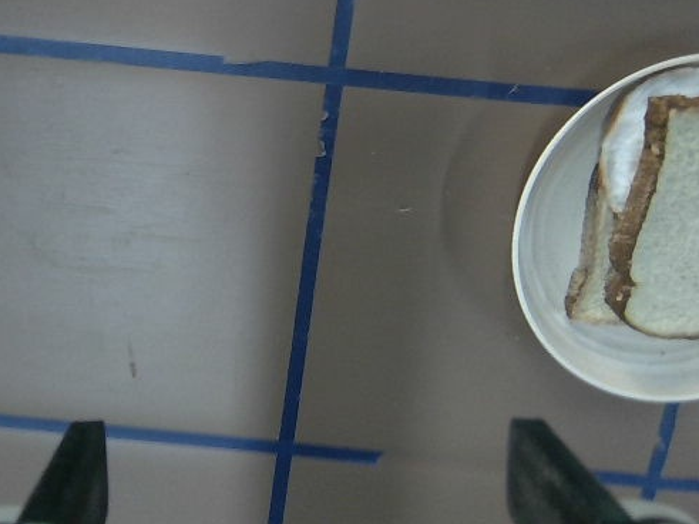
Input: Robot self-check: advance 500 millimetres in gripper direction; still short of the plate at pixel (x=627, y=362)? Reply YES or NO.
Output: NO
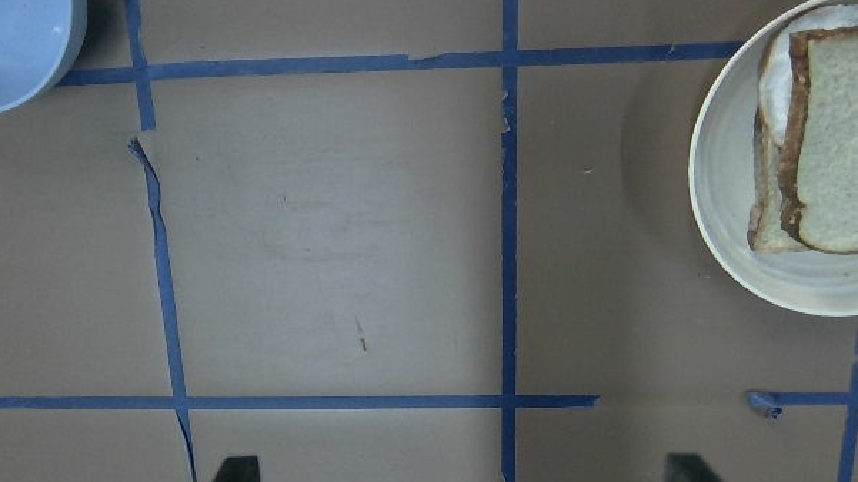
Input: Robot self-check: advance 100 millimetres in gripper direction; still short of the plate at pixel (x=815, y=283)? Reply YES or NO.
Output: YES
